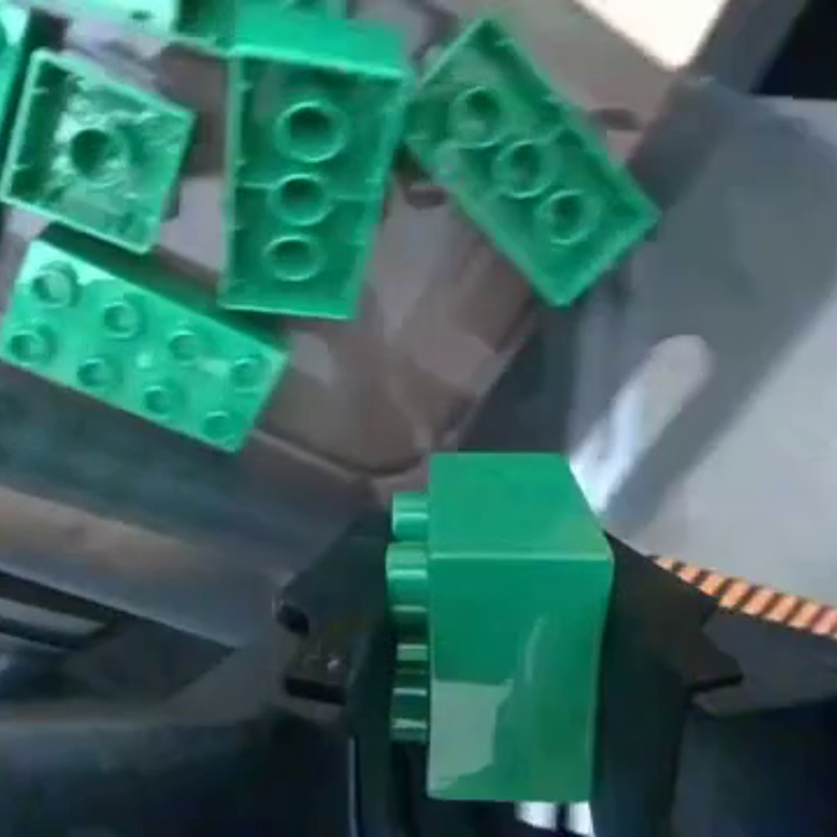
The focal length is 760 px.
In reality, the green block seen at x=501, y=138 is 3 centimeters wide.
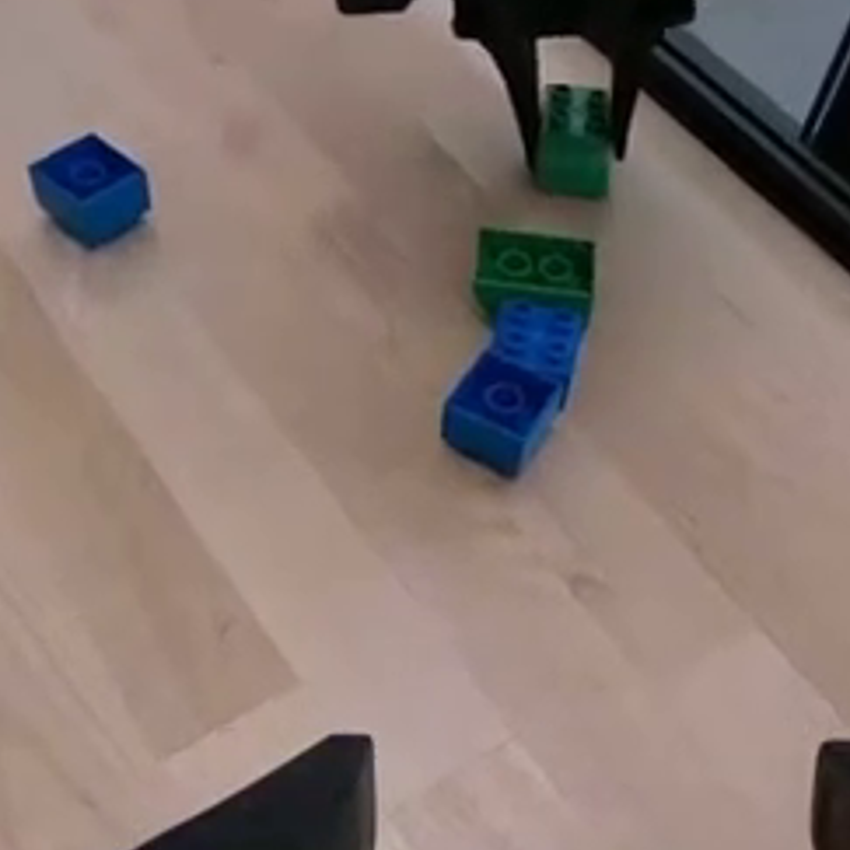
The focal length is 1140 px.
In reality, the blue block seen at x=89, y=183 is 4 centimeters wide.
